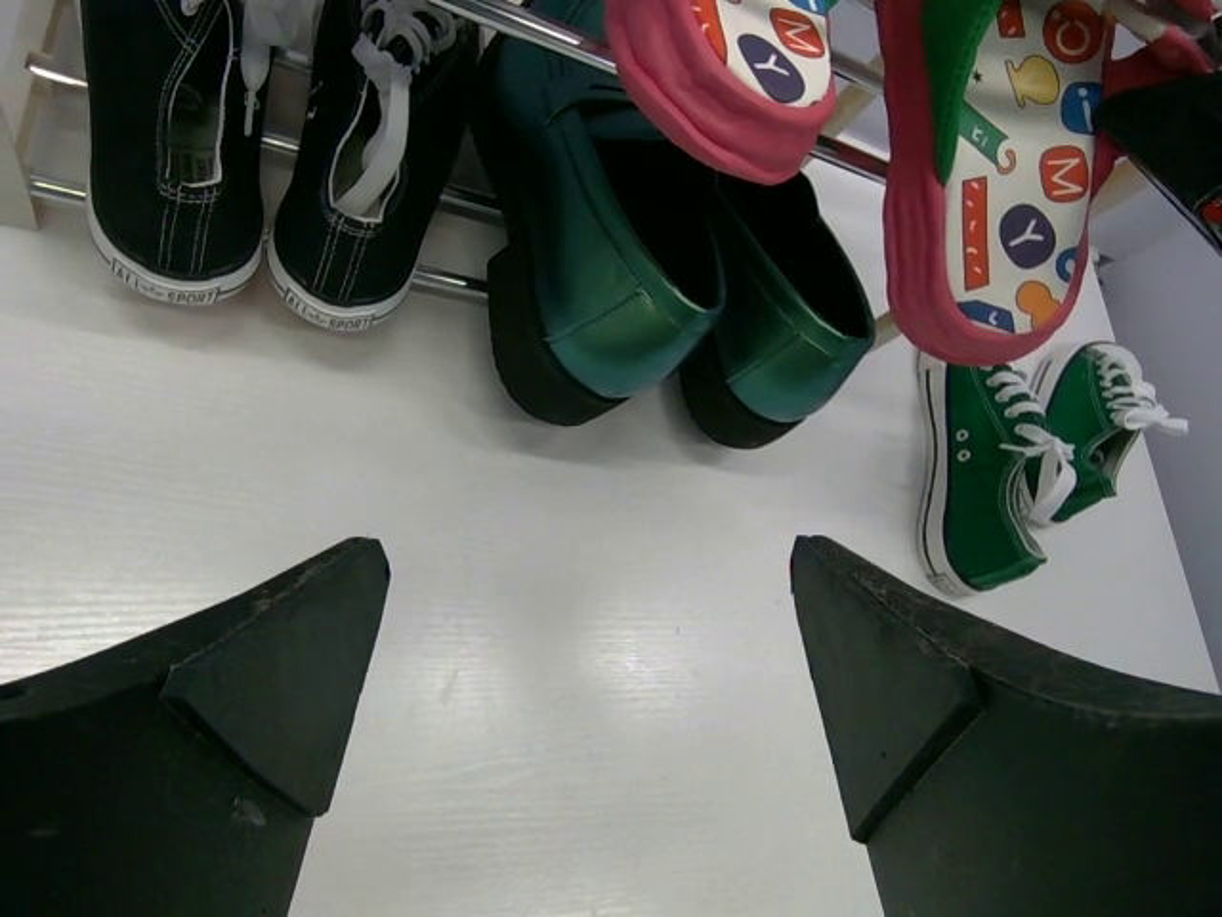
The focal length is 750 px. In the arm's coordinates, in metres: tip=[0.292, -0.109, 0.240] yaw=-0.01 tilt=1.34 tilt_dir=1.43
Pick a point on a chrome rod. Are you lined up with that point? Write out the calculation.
Chrome rod: at (451, 285)
Where the gripper would land if lowered vertically: (366, 690)
Error right in the picture: about 0.015 m
Error up in the picture: about 0.212 m
Picture right, in the arm's axes = (cos(yaw), sin(yaw)) = (cos(-0.01), sin(-0.01)) = (1.000, -0.010)
Picture up, in the arm's axes = (-sin(yaw), cos(yaw)) = (0.010, 1.000)
Move = error right * picture right + error up * picture up = 0.015 * (1.000, -0.010) + 0.212 * (0.010, 1.000) = (0.017, 0.212) m
Target = tip + move = (0.292, -0.109) + (0.017, 0.212) = (0.309, 0.103) m
Distance to move = sqrt(0.017^2 + 0.212^2) = 0.213 m
Lined up (within 0.02 m)? 0.213 >= 0.02, so no
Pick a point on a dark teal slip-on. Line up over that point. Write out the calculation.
Dark teal slip-on: at (604, 281)
Where the gripper would land if lowered vertically: (366, 690)
Error right in the picture: about 0.058 m
Error up in the picture: about 0.162 m
Picture right, in the arm's axes = (cos(yaw), sin(yaw)) = (cos(-0.01), sin(-0.01)) = (1.000, -0.010)
Picture up, in the arm's axes = (-sin(yaw), cos(yaw)) = (0.010, 1.000)
Move = error right * picture right + error up * picture up = 0.058 * (1.000, -0.010) + 0.162 * (0.010, 1.000) = (0.060, 0.161) m
Target = tip + move = (0.292, -0.109) + (0.060, 0.161) = (0.352, 0.052) m
Distance to move = sqrt(0.060^2 + 0.161^2) = 0.172 m
Already lined up (within 0.02 m)? 0.172 >= 0.02, so no
